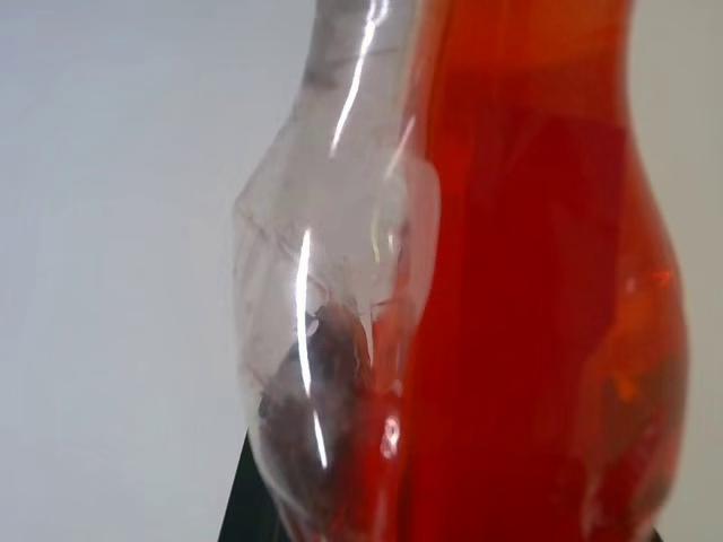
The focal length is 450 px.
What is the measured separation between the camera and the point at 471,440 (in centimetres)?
9.2

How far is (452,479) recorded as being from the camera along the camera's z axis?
0.07 metres

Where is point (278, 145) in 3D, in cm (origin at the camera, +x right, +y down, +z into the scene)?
(-4.3, -6.7, 23.2)

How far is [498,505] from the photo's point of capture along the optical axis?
0.225 ft

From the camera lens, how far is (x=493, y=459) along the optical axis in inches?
3.37

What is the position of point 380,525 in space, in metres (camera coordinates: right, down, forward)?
(0.002, 0.033, 0.056)

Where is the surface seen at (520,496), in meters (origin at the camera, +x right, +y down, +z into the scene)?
(0.027, 0.038, 0.075)

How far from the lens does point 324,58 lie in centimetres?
23.3

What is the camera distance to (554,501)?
7.9cm

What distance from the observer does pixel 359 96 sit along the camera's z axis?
22.7cm

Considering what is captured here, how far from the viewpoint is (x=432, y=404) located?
0.380ft

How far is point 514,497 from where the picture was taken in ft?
0.24
